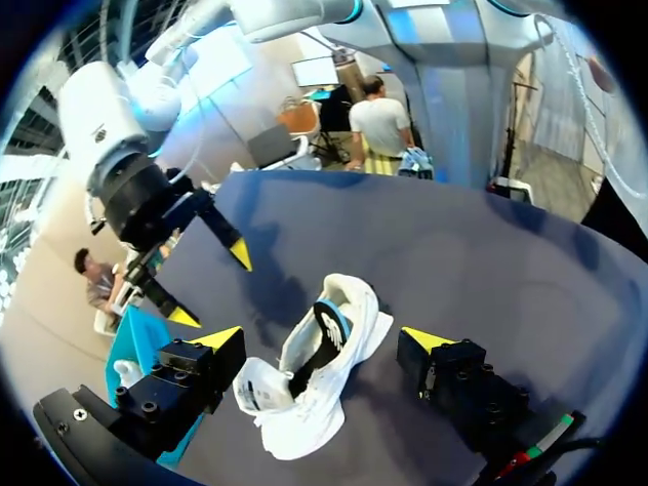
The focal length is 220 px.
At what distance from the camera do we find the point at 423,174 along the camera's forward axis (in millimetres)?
1037

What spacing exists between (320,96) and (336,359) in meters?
2.529

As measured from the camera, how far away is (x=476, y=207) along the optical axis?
336mm

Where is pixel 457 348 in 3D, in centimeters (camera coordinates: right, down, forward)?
(5.1, 4.0, 6.4)

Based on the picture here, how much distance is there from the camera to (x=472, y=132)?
478 millimetres

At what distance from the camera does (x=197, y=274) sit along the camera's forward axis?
0.576 metres

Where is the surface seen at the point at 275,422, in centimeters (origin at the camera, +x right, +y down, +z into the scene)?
(-6.3, 23.4, 20.5)

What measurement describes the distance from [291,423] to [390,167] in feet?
6.004

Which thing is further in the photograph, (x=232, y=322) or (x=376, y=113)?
(x=376, y=113)

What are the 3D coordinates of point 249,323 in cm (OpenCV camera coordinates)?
(-15.0, 16.1, 39.8)

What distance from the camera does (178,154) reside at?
1.451 metres

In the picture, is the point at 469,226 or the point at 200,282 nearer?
the point at 469,226

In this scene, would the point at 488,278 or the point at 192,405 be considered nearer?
the point at 192,405

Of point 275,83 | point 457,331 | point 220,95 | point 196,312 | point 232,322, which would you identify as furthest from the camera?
point 275,83

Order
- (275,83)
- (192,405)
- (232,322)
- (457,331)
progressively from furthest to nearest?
(275,83), (232,322), (457,331), (192,405)

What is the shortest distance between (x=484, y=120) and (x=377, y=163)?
1.391m

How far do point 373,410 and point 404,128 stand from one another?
1.655 m

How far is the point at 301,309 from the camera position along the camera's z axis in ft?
1.218

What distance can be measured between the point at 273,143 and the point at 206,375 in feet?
5.202

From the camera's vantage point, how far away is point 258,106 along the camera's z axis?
187.6 centimetres

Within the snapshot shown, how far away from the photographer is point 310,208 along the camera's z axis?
521 mm

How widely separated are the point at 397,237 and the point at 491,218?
19.1 centimetres

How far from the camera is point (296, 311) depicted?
0.373 m
